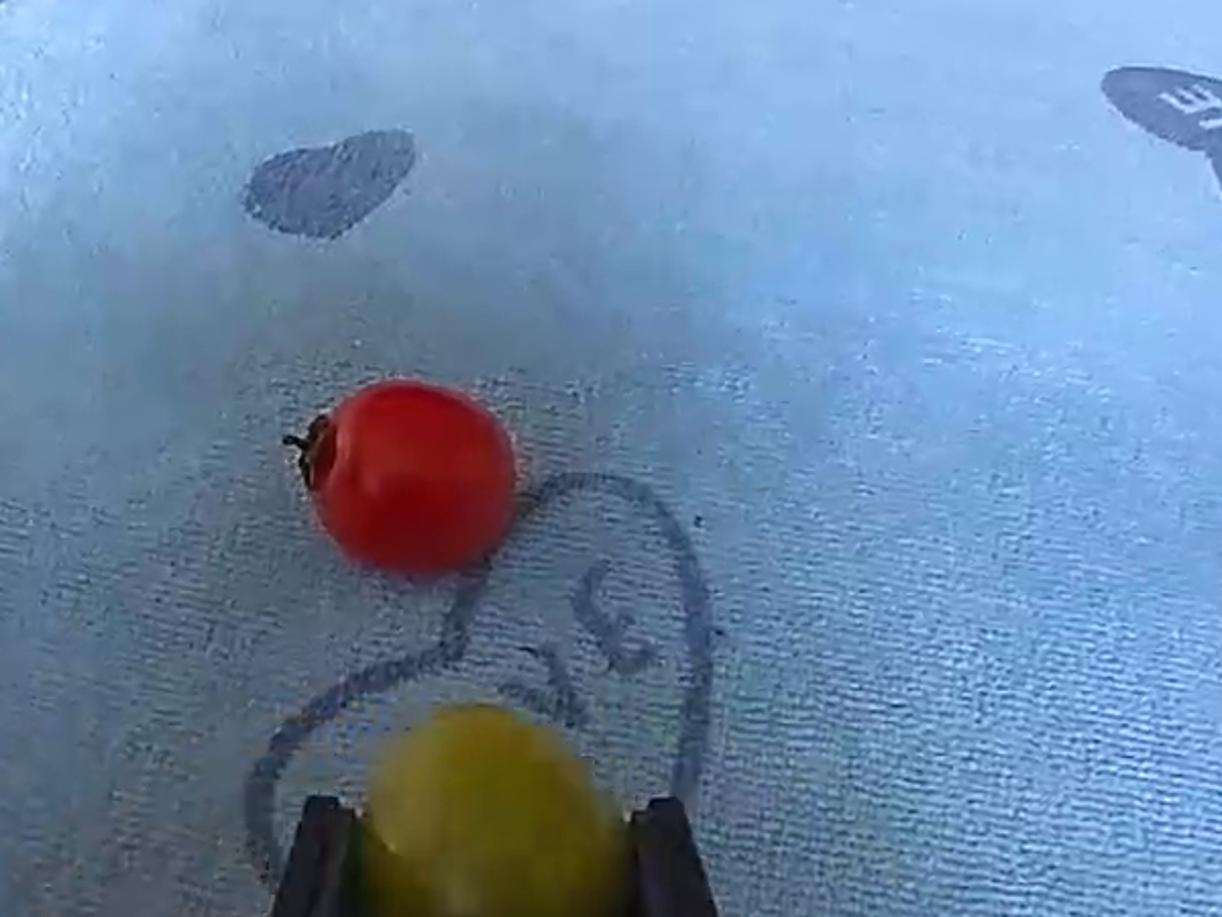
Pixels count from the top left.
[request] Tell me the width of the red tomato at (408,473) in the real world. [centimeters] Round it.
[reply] 3cm
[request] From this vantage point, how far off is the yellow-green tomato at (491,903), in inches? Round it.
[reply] 4in
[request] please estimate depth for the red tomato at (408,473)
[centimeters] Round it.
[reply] 18cm
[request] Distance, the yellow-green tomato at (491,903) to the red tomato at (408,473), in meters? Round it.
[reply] 0.08m
